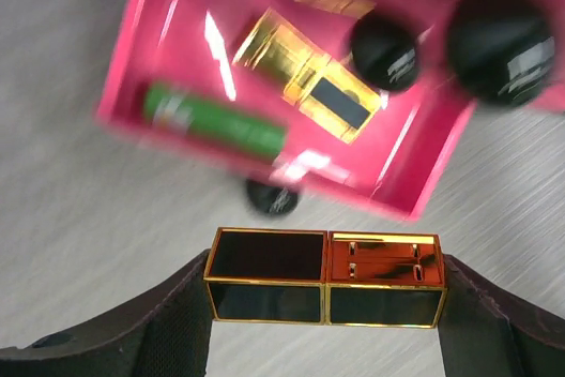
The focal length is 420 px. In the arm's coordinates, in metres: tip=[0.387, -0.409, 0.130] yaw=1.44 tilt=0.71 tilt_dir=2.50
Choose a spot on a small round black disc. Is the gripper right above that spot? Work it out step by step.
Small round black disc: at (272, 196)
Spot straight below the gripper: (331, 257)
Offset right in the image ≈ -0.004 m
Offset up in the image ≈ 0.007 m
Image right, in the arm's axes = (cos(yaw), sin(yaw)) = (cos(1.44), sin(1.44)) = (0.130, 0.991)
Image up, in the arm's axes = (-sin(yaw), cos(yaw)) = (-0.991, 0.130)
Move = offset right · image right + offset up · image up = -0.004 · (0.130, 0.991) + 0.007 · (-0.991, 0.130) = (-0.007, -0.003) m
New position = tip + move = (0.387, -0.409) + (-0.007, -0.003) = (0.380, -0.412) m
Distance to move = √((-0.007)² + (-0.003)²) = 0.008 m
Lined up (within 0.02 m)? 0.008 < 0.02, so yes
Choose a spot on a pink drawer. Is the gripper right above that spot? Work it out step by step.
Pink drawer: at (191, 11)
Spot straight below the gripper: (331, 257)
Offset right in the image ≈ -0.032 m
Offset up in the image ≈ 0.094 m
Image right, in the arm's axes = (cos(yaw), sin(yaw)) = (cos(1.44), sin(1.44)) = (0.130, 0.991)
Image up, in the arm's axes = (-sin(yaw), cos(yaw)) = (-0.991, 0.130)
Move = offset right · image right + offset up · image up = -0.032 · (0.130, 0.991) + 0.094 · (-0.991, 0.130) = (-0.097, -0.019) m
New position = tip + move = (0.387, -0.409) + (-0.097, -0.019) = (0.290, -0.428) m
Distance to move = √((-0.097)² + (-0.019)²) = 0.099 m
Lined up (within 0.02 m)? 0.099 ≥ 0.02, so no
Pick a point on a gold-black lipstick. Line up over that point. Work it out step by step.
Gold-black lipstick: at (324, 279)
Spot straight below the gripper: (331, 257)
Offset right in the image ≈ -0.012 m
Offset up in the image ≈ 0.004 m
Image right, in the arm's axes = (cos(yaw), sin(yaw)) = (cos(1.44), sin(1.44)) = (0.130, 0.991)
Image up, in the arm's axes = (-sin(yaw), cos(yaw)) = (-0.991, 0.130)
Move = offset right · image right + offset up · image up = -0.012 · (0.130, 0.991) + 0.004 · (-0.991, 0.130) = (-0.006, -0.011) m
New position = tip + move = (0.387, -0.409) + (-0.006, -0.011) = (0.381, -0.420) m
Distance to move = √((-0.006)² + (-0.011)²) = 0.013 m
Lined up to begin with (within 0.02 m)? 0.013 < 0.02, so yes
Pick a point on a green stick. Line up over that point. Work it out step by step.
Green stick: at (215, 125)
Spot straight below the gripper: (331, 257)
Offset right in the image ≈ -0.027 m
Offset up in the image ≈ 0.041 m
Image right, in the arm's axes = (cos(yaw), sin(yaw)) = (cos(1.44), sin(1.44)) = (0.130, 0.991)
Image up, in the arm's axes = (-sin(yaw), cos(yaw)) = (-0.991, 0.130)
Move = offset right · image right + offset up · image up = -0.027 · (0.130, 0.991) + 0.041 · (-0.991, 0.130) = (-0.044, -0.021) m
New position = tip + move = (0.387, -0.409) + (-0.044, -0.021) = (0.343, -0.430) m
Distance to move = √((-0.044)² + (-0.021)²) = 0.049 m
Lined up to begin with (within 0.02 m)? 0.049 ≥ 0.02, so no
